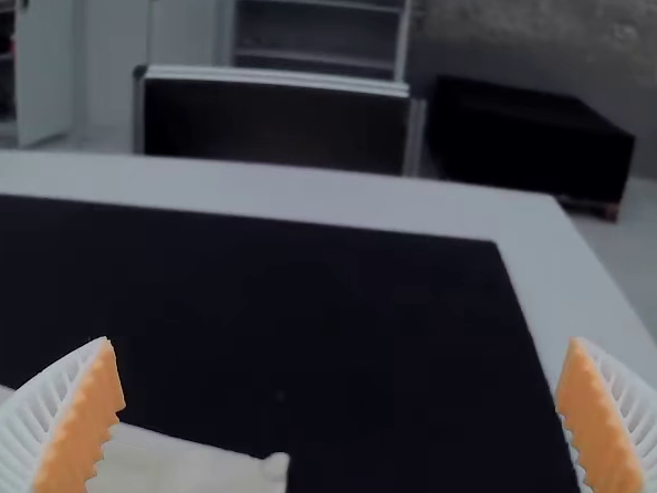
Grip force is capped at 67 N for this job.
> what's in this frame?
A white table with a black mat on it, a cream cloth at the lower left, orange and white gripper fingers at the edges, and shelving in the blurry background.
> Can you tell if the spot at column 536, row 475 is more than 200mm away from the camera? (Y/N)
Y
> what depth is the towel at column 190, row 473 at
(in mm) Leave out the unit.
411
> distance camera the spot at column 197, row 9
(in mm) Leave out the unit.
3293
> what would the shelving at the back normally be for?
It's for storing things.
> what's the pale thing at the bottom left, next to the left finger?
It's a piece of cream fabric, probably a towel.
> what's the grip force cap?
67 N
